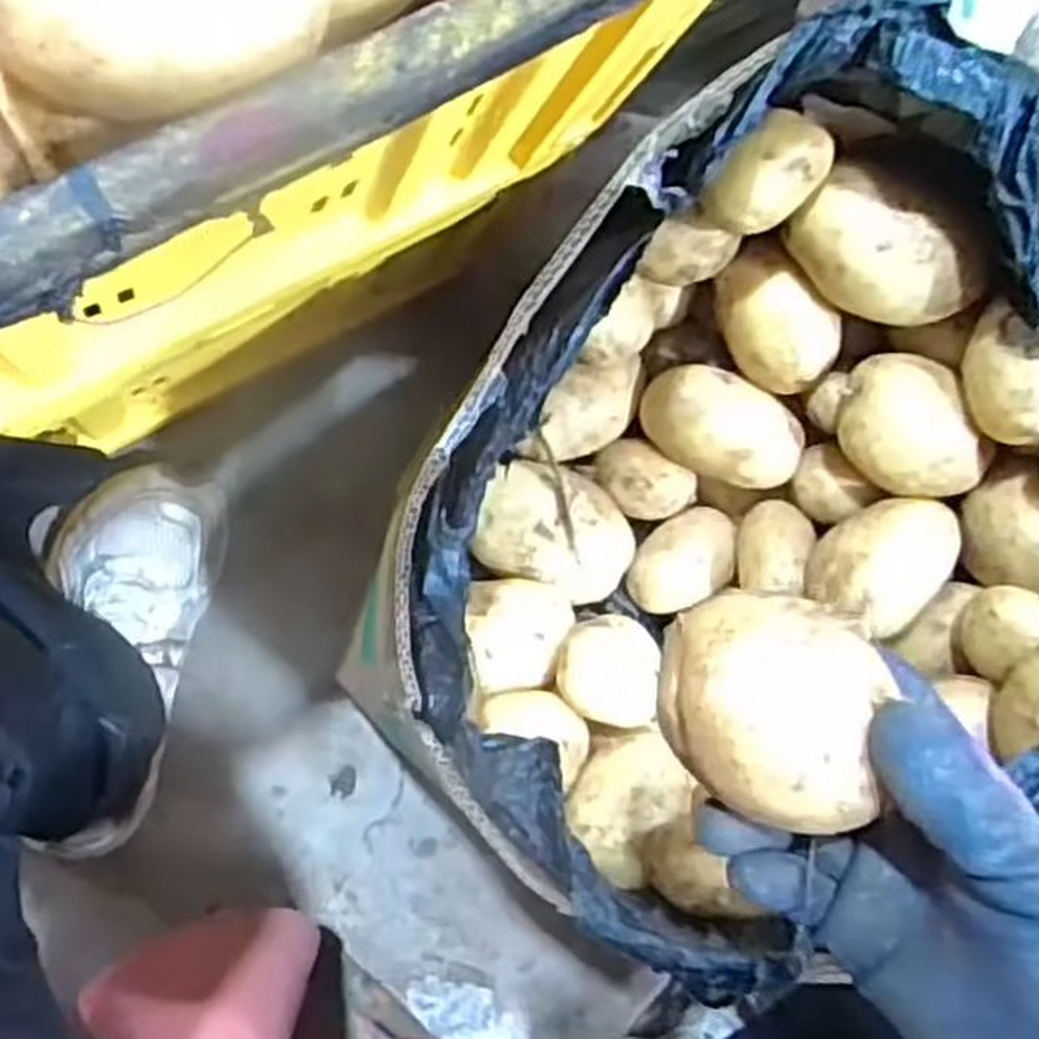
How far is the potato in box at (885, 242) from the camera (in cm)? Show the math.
Edge pixels: (821, 185), (967, 308)
True size ≈ 11.1 cm
Size in pixels = √((967 − 821)² + (308 − 185)²) = 191 px
Focal length ≈ 1040 px
Depth = focal length × true size ÷ size in pixels = 1040 × 11.1 ÷ 191 = 60.4 cm
